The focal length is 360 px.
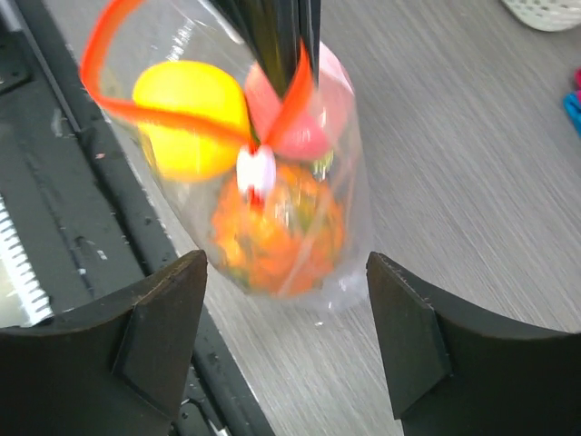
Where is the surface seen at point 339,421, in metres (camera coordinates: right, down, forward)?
(0.049, 0.209, 0.363)

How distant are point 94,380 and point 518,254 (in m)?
0.43

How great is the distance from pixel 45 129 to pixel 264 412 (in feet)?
1.31

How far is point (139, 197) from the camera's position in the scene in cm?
40.5

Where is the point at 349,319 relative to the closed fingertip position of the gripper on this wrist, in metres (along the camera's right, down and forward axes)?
(0.064, 0.090, 0.228)

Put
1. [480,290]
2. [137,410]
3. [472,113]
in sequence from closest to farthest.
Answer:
[137,410]
[480,290]
[472,113]

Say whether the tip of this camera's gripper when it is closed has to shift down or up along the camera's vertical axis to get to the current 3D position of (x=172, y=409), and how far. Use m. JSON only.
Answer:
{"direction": "down", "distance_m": 0.041}

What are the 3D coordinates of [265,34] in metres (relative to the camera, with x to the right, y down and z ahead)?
(-0.010, -0.071, 0.138)

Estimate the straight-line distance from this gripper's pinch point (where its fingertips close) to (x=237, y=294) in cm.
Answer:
24.8

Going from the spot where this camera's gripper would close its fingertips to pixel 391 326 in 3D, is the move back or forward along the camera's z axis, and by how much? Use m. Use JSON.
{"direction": "back", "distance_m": 0.038}

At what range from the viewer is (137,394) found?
8.4 centimetres

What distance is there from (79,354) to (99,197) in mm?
384

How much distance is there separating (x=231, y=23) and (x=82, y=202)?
332 mm

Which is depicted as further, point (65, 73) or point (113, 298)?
point (65, 73)

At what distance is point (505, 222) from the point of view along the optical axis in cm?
39.1

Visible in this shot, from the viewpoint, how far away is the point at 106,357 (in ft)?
0.23

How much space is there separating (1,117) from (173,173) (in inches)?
13.16

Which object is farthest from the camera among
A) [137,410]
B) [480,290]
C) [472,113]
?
[472,113]

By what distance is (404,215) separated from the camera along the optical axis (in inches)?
15.47

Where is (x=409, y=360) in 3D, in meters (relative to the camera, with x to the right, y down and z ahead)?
(0.032, 0.038, 0.095)

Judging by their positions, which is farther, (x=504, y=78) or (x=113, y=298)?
(x=504, y=78)

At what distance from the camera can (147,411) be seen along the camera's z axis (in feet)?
0.29

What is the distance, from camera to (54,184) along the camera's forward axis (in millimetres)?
398

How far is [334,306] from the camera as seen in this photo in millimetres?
379

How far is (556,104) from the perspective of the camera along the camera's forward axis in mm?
411

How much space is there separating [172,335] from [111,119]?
14.99 inches

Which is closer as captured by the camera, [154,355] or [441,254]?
[154,355]
